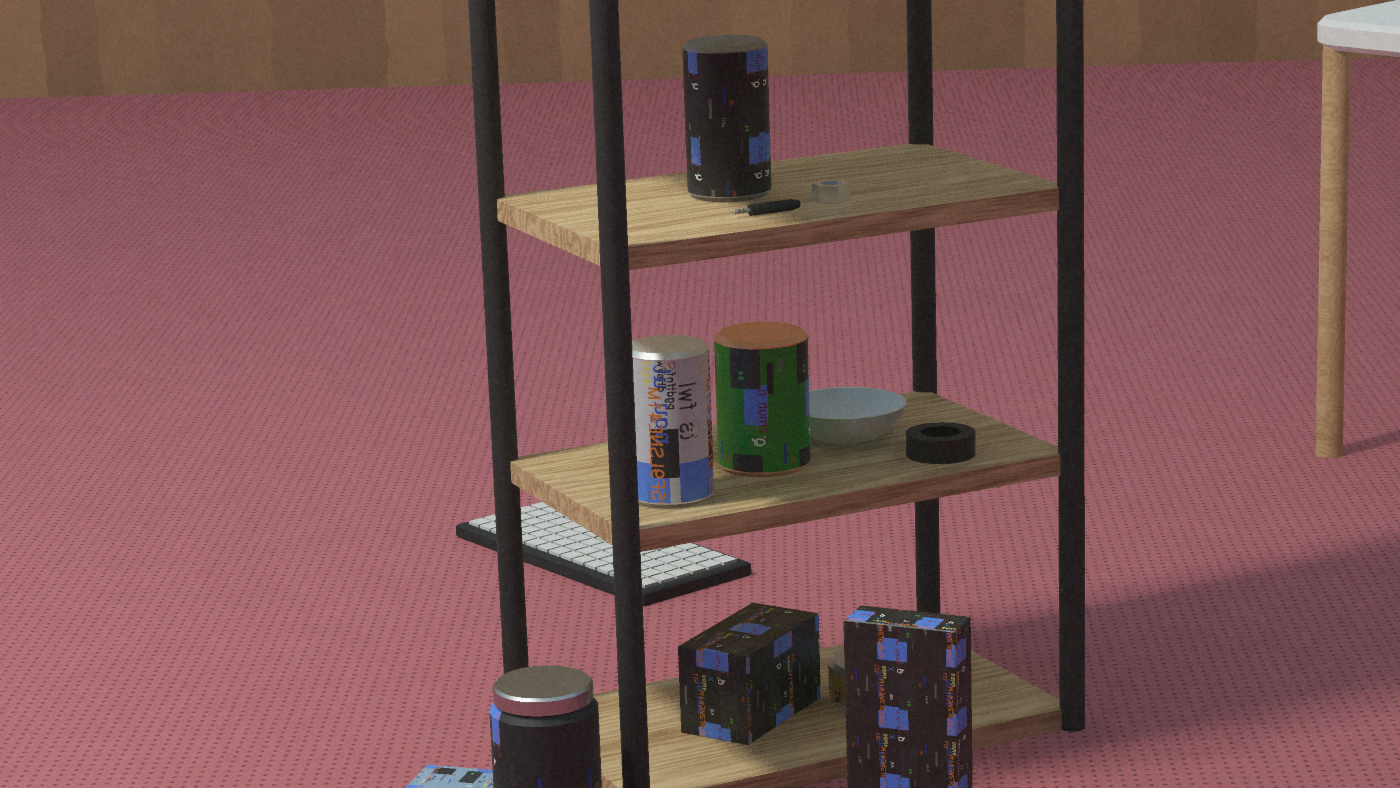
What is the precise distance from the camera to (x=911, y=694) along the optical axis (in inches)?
92.48

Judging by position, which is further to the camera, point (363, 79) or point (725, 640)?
point (363, 79)

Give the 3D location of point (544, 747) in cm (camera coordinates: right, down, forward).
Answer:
(-11.4, 25.9, 230.2)

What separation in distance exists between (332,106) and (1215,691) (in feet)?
10.742

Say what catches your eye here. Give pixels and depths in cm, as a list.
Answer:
- can (762, 399): 245.7 cm
- nut (831, 191): 242.4 cm

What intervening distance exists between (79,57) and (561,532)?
9.906 ft

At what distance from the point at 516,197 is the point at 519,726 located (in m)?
0.442

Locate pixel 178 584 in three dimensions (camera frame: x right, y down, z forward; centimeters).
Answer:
(-50.0, 18.3, 301.6)

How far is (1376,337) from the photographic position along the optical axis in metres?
3.778

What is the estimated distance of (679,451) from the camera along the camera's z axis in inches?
94.13

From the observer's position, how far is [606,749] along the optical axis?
251.5 cm

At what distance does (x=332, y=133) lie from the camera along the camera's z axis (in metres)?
5.368

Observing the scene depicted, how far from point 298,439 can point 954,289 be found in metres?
0.996

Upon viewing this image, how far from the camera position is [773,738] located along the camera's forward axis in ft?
8.287

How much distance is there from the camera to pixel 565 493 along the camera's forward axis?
2453mm

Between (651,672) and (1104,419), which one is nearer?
(651,672)

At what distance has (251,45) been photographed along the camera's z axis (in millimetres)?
5807

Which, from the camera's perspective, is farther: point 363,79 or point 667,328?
point 363,79
